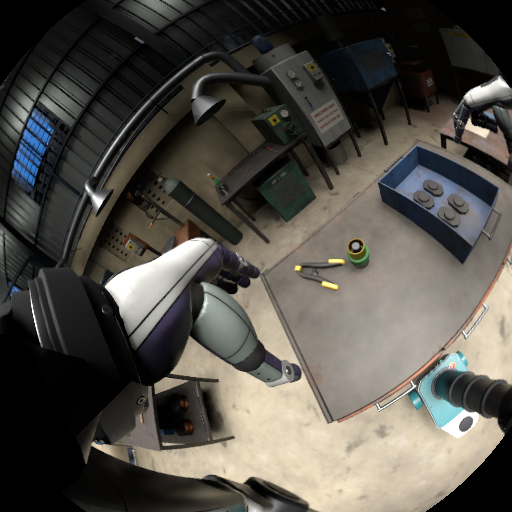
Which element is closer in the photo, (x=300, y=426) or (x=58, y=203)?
(x=300, y=426)

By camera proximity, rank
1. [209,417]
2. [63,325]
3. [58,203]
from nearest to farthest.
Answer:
[63,325], [209,417], [58,203]

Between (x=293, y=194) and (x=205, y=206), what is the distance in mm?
1086

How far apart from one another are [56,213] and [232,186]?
9.693ft

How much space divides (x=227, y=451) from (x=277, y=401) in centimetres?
87.8

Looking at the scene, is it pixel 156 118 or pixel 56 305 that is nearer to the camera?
pixel 56 305

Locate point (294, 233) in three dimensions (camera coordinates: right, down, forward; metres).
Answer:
(0.442, -0.258, 2.082)

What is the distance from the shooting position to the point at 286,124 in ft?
4.638

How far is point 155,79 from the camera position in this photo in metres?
1.250

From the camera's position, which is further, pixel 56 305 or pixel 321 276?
pixel 321 276

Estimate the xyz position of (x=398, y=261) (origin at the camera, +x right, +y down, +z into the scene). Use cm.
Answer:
(38.3, 1.5, 39.5)

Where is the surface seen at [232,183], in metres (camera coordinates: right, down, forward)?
(-0.253, -0.780, 1.877)

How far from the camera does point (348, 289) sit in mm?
458

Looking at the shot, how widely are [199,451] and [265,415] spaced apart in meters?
1.151

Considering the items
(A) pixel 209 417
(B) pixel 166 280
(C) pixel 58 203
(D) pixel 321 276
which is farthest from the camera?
(C) pixel 58 203

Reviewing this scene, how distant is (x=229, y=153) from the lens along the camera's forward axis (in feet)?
7.018

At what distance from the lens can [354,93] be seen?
5.107 feet

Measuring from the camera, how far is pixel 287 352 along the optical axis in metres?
1.420

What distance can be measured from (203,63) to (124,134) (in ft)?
3.644

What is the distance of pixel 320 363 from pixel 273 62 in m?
2.301

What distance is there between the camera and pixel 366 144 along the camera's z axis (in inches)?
79.54

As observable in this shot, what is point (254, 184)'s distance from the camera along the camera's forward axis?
76.73 inches

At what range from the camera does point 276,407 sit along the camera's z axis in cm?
117.7
